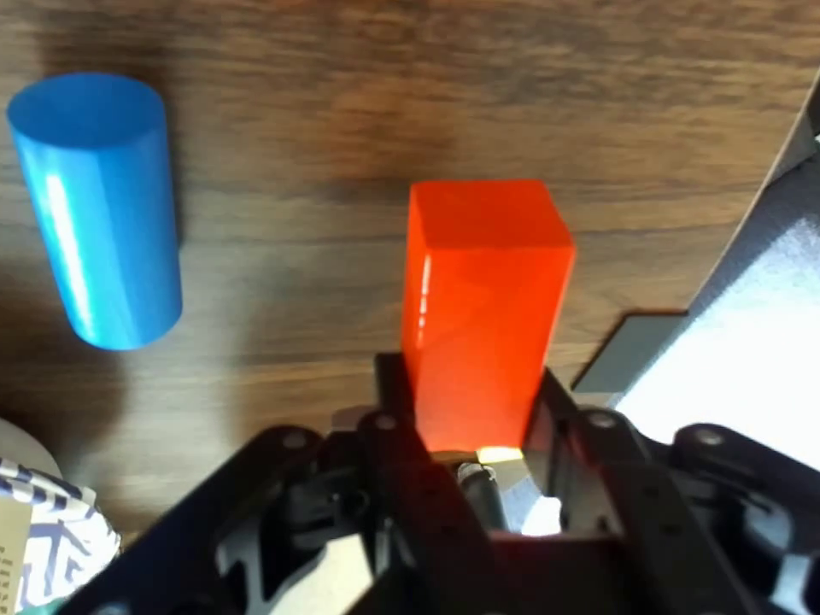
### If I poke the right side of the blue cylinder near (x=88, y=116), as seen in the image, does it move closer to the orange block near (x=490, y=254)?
No.

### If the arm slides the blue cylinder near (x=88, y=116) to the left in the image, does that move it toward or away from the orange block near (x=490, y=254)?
Away from.

